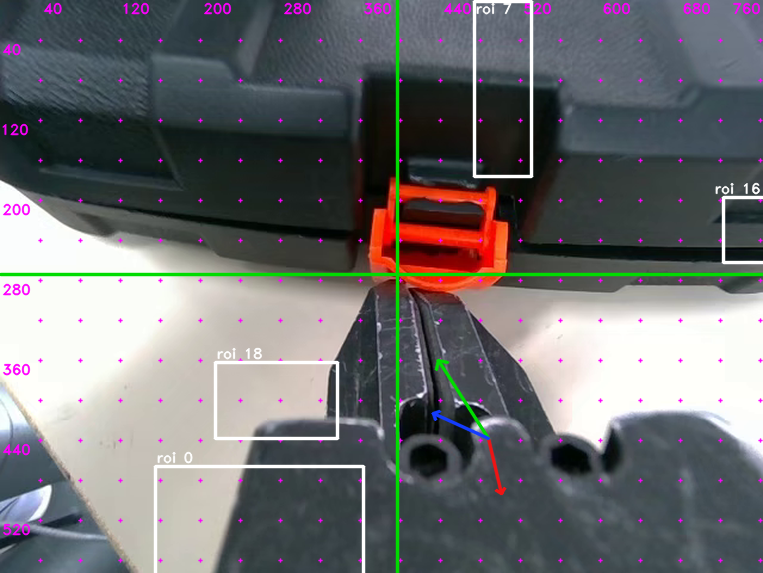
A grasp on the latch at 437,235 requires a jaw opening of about 3 cm.
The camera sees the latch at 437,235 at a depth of 10 cm.
